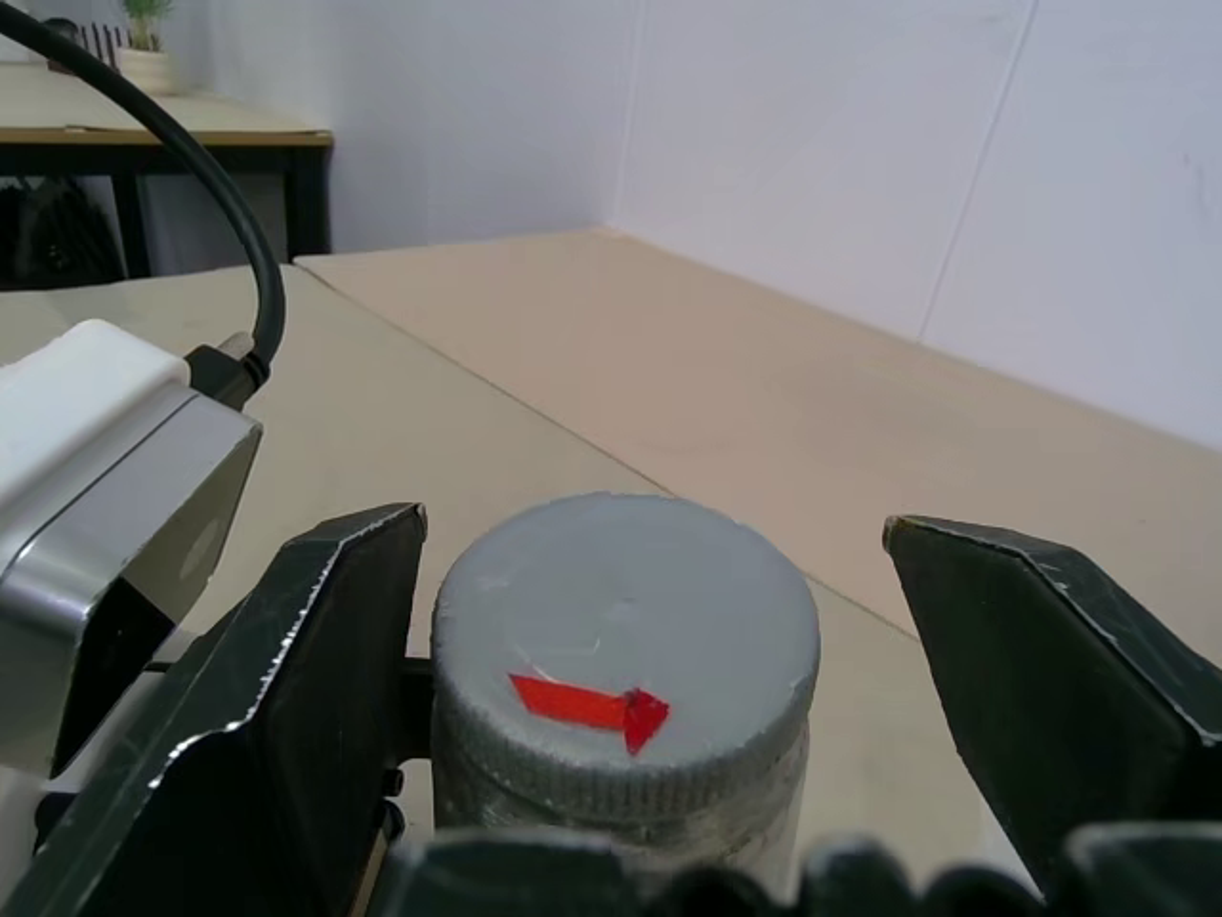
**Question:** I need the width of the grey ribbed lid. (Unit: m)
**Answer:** 0.040

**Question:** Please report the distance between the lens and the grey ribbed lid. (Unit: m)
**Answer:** 0.082

